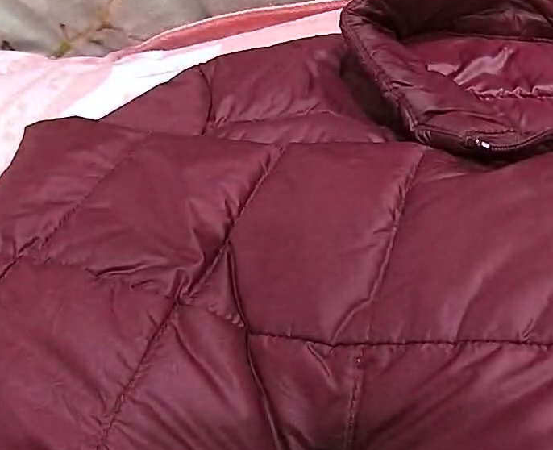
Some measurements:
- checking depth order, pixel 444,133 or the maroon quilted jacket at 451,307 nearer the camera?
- The maroon quilted jacket at 451,307.
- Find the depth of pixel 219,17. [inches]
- Around 15.3 in.
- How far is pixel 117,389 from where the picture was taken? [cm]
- Around 11.7 cm.
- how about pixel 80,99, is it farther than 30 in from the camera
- No.
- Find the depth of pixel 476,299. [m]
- Around 0.122 m.
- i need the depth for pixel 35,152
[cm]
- Around 19.7 cm.
